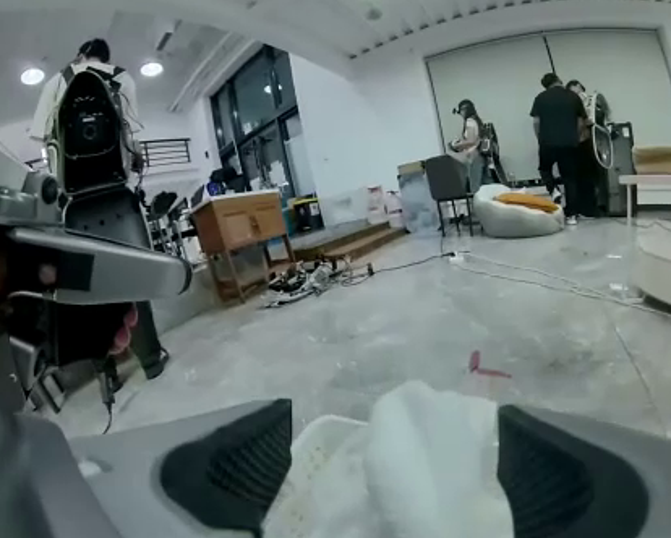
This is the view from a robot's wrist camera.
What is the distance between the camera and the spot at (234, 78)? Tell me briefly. That's 561 cm.
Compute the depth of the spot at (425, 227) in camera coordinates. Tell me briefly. 305 cm from the camera.
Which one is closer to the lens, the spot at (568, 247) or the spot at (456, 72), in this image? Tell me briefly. the spot at (568, 247)
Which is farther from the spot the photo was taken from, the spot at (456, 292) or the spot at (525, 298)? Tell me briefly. Looks like the spot at (456, 292).
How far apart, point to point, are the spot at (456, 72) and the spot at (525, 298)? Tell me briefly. I'd say 369 cm.
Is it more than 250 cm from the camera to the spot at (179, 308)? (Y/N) N
